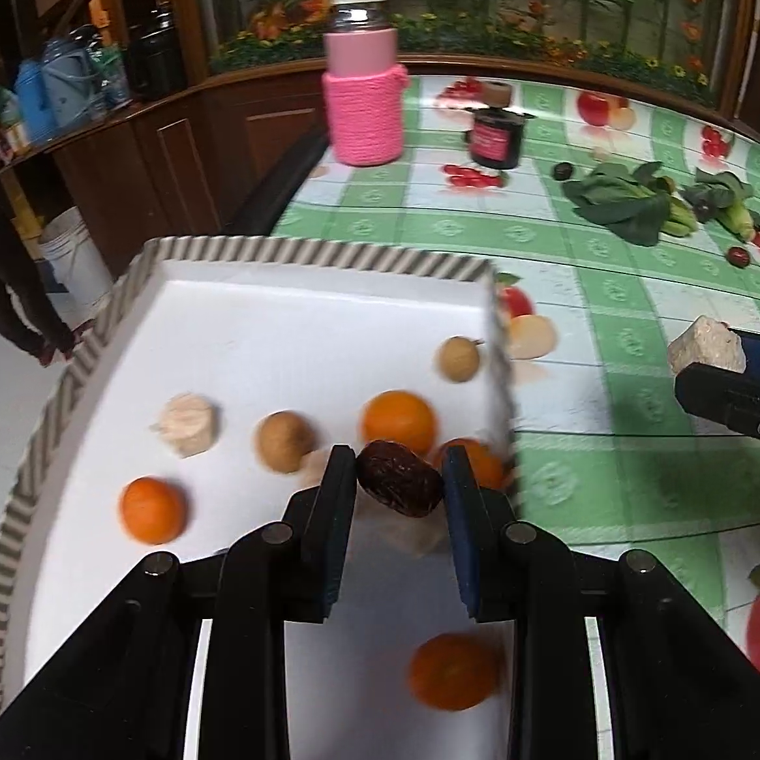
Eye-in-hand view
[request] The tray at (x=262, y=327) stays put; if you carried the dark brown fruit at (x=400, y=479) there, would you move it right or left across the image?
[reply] left
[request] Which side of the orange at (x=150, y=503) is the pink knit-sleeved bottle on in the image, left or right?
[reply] right
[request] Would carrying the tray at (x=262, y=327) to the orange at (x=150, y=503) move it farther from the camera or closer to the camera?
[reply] closer
